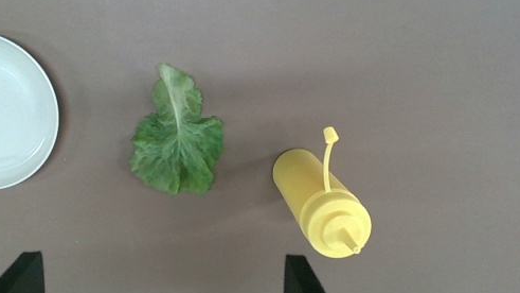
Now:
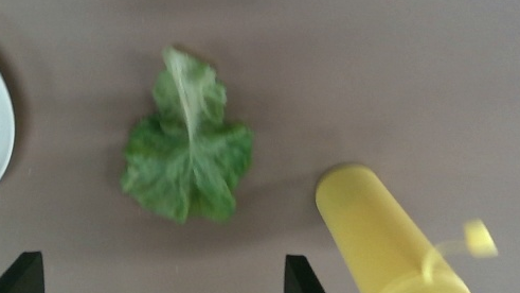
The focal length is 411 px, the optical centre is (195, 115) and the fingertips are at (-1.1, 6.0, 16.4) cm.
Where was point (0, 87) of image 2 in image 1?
[50, 94]
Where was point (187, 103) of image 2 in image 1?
[174, 101]
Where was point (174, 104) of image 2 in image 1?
[166, 103]
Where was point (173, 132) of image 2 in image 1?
[166, 124]
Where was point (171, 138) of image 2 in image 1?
[165, 129]
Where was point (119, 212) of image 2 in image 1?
[128, 189]
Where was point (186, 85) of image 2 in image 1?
[174, 88]
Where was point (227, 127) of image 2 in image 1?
[203, 120]
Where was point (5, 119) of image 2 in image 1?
[52, 117]
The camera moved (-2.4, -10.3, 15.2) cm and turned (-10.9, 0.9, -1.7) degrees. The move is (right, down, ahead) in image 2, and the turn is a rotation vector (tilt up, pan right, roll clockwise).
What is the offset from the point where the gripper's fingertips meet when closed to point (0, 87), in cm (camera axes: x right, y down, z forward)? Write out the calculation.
Same point in image 1: (50, 94)
Lens distortion: small
Corrected for the turn = (50, 94) rotated by (10.9, -0.9, 1.7) degrees = (40, 9)
Shift in y = 9 − 87 = -78 px
Pixels from centre = 9 − 115 = -106 px
Depth = (focal length × move down − pixels from centre × move ahead) / shift = (411 × (-10.3) − (-106) × 15.2) / (-78) = (-4233.3 − (-1611.2)) / (-78) = -2622.1 / (-78) = 33.6 cm
Right of the camera = (x − centre x) × depth / focal length = (0 − 195) × 33.6 / 411 = -15.9 cm
Down from the camera = (y − centre y) × depth / focal length = (87 − 115) × 33.6 / 411 = -2.3 cm
Offset = (right, down, depth) − fingertips = (-15.9, -2.3, 33.6) − (-1.1, 6.0, 16.4) = (-14.8, -8.3, 17.2) cm
Between the fingers? no
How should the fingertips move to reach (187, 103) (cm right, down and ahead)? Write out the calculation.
Same point in image 1: (174, 101)
Lens distortion: small
Corrected for the turn = (174, 101) rotated by (10.9, -0.9, 1.7) degrees = (169, 20)
Shift in y = 20 − 103 = -83 px
Pixels from centre = 20 − 115 = -95 px
Depth = (focal length × move down − pixels from centre × move ahead) / shift = (411 × (-10.3) − (-95) × 15.2) / (-83) = (-4233.3 − (-1444)) / (-83) = -2789.3 / (-83) = 33.6 cm
Right of the camera = (x − centre x) × depth / focal length = (187 − 195) × 33.6 / 411 = -0.7 cm
Down from the camera = (y − centre y) × depth / focal length = (103 − 115) × 33.6 / 411 = -1.0 cm
Offset = (right, down, depth) − fingertips = (-0.7, -1.0, 33.6) − (-1.1, 6.0, 16.4) = (0.4, -7.0, 17.2) cm
Between the fingers? no
